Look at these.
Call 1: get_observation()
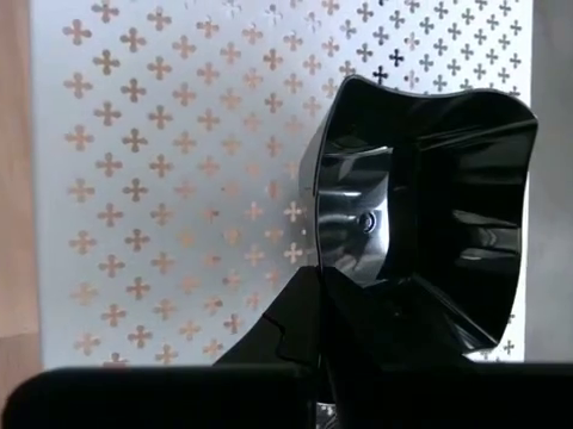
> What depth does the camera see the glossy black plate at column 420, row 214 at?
approx. 14.4 cm
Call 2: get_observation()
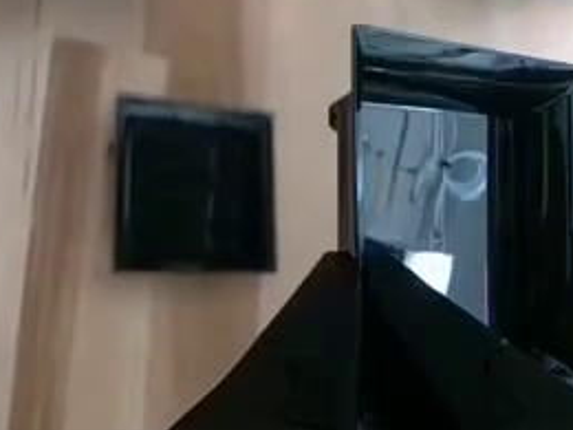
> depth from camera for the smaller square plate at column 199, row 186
approx. 26.7 cm
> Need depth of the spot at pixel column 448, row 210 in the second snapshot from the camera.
approx. 12.7 cm
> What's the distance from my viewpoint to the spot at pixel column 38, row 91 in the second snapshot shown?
approx. 25.7 cm
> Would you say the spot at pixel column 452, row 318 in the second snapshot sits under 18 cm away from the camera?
yep
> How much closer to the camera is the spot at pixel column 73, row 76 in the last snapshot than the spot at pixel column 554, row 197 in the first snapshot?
145.3 cm
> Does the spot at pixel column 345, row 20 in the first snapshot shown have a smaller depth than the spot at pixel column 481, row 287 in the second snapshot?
nope
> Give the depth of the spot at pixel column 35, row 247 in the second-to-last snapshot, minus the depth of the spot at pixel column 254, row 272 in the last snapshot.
-17.0 cm
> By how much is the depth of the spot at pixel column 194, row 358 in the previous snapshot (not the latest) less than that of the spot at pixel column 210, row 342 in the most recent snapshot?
13.8 cm
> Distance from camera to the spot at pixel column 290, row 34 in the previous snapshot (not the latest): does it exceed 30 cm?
nope
